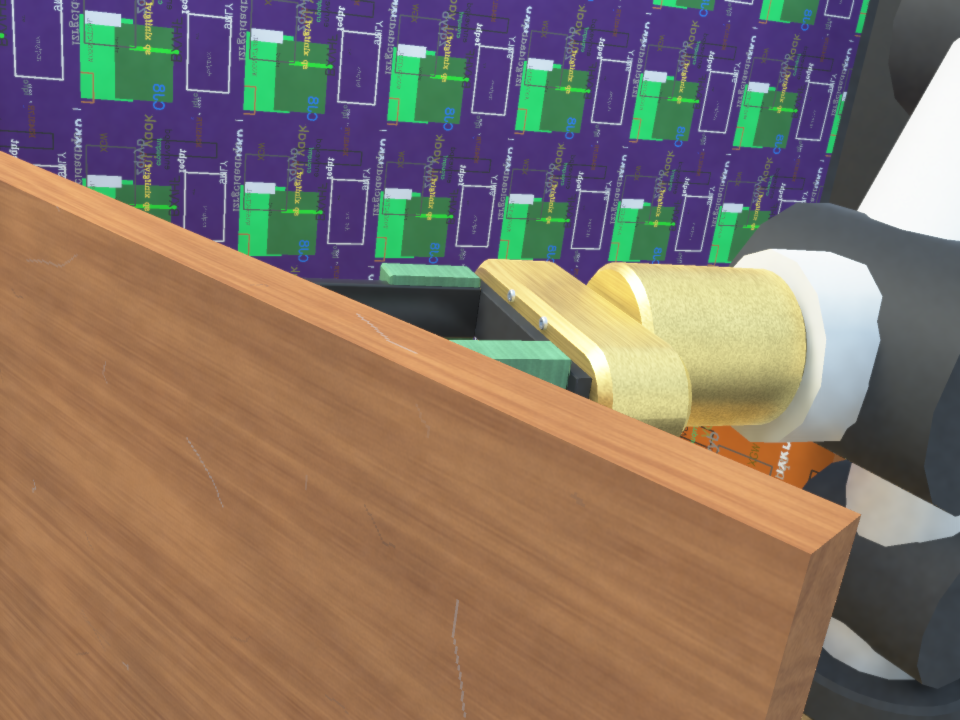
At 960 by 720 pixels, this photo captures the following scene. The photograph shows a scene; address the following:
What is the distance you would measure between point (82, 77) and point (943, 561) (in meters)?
0.567

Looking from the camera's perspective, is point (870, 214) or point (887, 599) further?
point (887, 599)

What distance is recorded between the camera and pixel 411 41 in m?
0.551

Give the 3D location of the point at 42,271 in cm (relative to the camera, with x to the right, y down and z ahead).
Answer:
(-13.3, -2.7, 29.7)

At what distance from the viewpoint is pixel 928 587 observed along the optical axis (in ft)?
1.980

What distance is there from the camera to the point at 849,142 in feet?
3.935

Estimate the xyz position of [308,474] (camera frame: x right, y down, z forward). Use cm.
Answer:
(-4.0, 2.6, 22.6)

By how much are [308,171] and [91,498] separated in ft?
0.965

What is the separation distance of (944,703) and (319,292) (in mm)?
581

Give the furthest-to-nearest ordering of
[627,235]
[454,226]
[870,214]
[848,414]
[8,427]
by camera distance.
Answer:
[627,235]
[454,226]
[870,214]
[848,414]
[8,427]

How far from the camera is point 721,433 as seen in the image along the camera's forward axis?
841 mm

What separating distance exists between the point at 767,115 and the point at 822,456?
0.284 meters

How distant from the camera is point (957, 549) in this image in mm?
610

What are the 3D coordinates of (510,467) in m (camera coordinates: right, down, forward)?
(0.006, 0.020, 0.184)

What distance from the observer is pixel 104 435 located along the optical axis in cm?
29.0

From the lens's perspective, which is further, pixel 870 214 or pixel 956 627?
pixel 956 627

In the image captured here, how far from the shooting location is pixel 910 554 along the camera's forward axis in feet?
2.035

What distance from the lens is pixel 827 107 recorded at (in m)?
0.679

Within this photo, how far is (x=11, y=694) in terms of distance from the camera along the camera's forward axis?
382 millimetres

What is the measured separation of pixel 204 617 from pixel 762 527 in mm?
174

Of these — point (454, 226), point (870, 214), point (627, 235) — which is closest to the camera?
point (870, 214)

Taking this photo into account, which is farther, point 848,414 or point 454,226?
point 454,226

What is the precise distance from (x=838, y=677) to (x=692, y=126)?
378 millimetres
